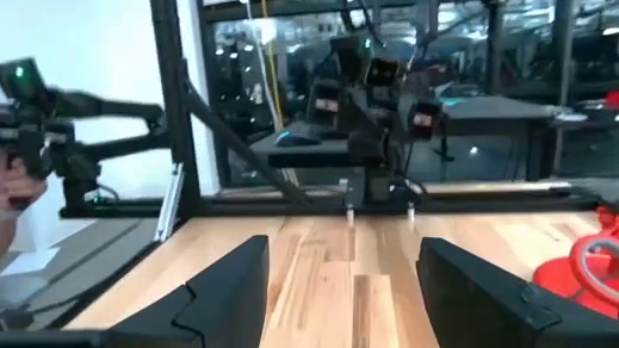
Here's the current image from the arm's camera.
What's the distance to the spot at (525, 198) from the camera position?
69.3 centimeters
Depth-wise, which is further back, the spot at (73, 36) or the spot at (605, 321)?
the spot at (73, 36)
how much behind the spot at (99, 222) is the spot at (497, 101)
36.4 centimeters
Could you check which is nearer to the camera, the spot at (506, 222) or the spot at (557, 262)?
the spot at (557, 262)
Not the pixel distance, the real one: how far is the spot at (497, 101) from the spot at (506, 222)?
61.8 centimeters
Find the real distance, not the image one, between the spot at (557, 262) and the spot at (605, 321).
45.2 centimeters
